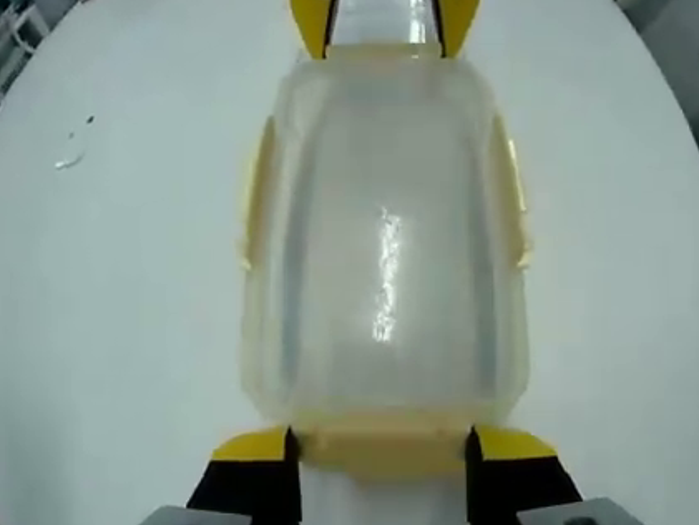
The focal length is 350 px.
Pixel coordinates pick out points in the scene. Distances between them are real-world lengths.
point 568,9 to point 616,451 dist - 39.9 cm
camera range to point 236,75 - 25.6 cm
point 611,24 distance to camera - 23.2 cm
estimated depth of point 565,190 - 18.3 cm
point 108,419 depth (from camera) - 18.0 cm
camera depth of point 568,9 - 24.4 cm
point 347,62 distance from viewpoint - 17.8 cm
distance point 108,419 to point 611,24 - 57.4 cm
